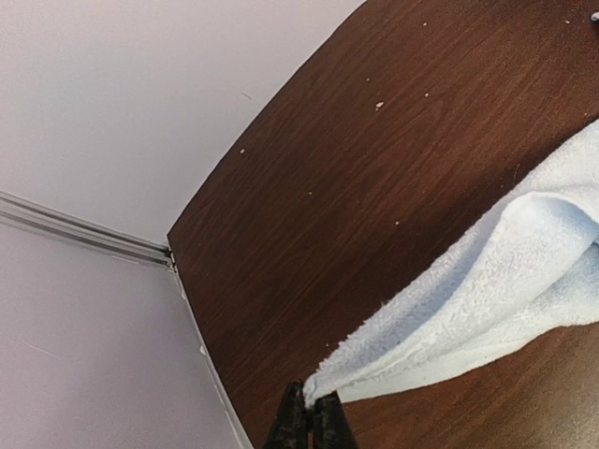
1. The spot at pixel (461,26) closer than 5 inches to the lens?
no
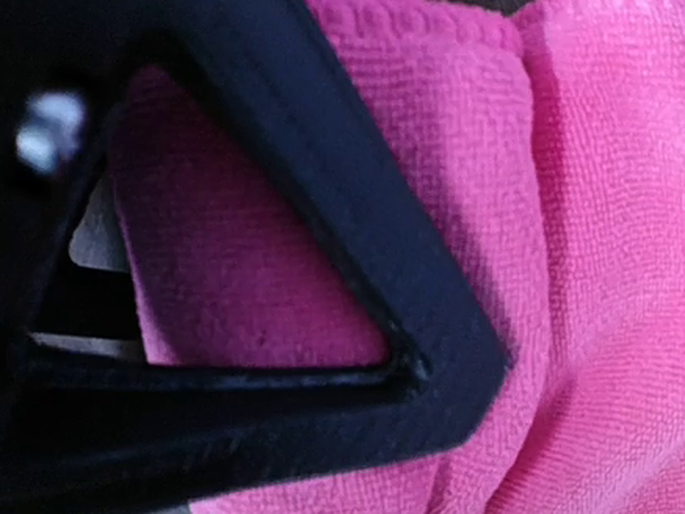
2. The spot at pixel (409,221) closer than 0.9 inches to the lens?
no
